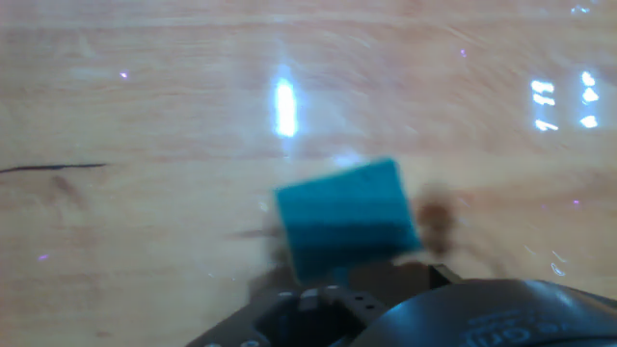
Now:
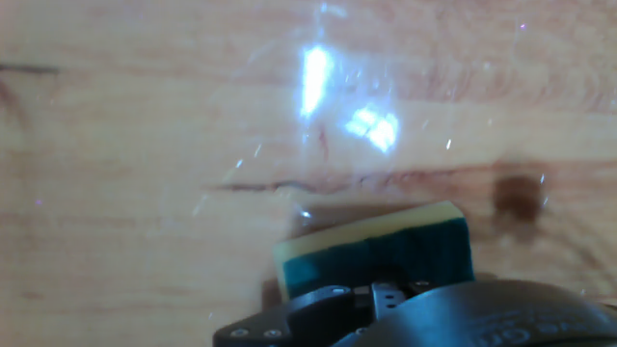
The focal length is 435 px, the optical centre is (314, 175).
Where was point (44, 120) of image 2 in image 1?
[98, 202]
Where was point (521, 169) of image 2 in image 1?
[443, 196]
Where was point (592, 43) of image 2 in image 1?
[480, 105]
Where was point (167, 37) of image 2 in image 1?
[184, 132]
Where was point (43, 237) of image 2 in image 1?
[106, 288]
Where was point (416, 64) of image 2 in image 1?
[362, 132]
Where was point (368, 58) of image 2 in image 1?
[329, 131]
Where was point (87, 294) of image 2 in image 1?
[143, 325]
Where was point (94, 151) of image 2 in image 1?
[138, 220]
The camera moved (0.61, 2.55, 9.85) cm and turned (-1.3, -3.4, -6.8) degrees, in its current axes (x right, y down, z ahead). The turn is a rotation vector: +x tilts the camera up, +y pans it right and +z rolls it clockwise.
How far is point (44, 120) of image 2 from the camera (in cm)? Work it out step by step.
In image 1: (98, 202)
Lens distortion: small
Corrected for the turn = (98, 202) rotated by (1.3, 3.4, 6.8) degrees = (128, 168)
Parallax in x = 128 - 44 = 84 px
Pixels from centre = 128 - 314 = -186 px
Depth = (focal length × move right - pixels from centre × move ahead) / parallax = (435 × 0.61 - (-186) × 9.85) / 84 = (265.35 - (-1832.1)) / 84 = 2097.45 / 84 = 25.0 cm
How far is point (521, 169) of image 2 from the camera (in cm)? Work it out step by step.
In image 1: (443, 196)
Lens distortion: small
Corrected for the turn = (443, 196) rotated by (1.3, 3.4, 6.8) degrees = (468, 203)
Parallax in x = 468 - 521 = -53 px
Pixels from centre = 468 - 314 = 154 px
Depth = (focal length × move right - pixels from centre × move ahead) / parallax = (435 × 0.61 - 154 × 9.85) / (-53) = (265.35 - 1516.9) / (-53) = -1251.55 / (-53) = 23.6 cm
